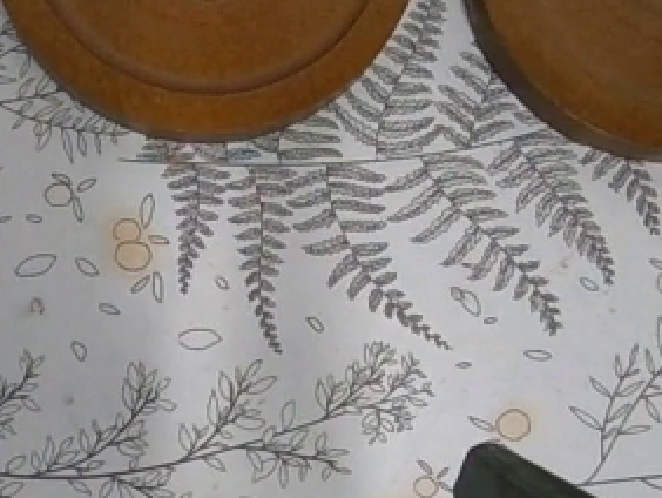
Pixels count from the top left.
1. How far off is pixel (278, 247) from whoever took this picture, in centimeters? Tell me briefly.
The estimated depth of pixel (278, 247) from the camera is 23.4 centimeters.
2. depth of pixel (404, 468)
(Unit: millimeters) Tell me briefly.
Looking through the camera, pixel (404, 468) is about 232 millimeters away.
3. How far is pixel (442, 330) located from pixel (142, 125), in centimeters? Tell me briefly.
As the crow flies, pixel (442, 330) to pixel (142, 125) is 9.1 centimeters.
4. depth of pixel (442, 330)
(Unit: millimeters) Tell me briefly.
In this image, the depth of pixel (442, 330) is roughly 238 millimeters.
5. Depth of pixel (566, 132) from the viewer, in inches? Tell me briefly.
From the lens, pixel (566, 132) is about 9.8 inches away.
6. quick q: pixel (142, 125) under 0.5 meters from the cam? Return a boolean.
true
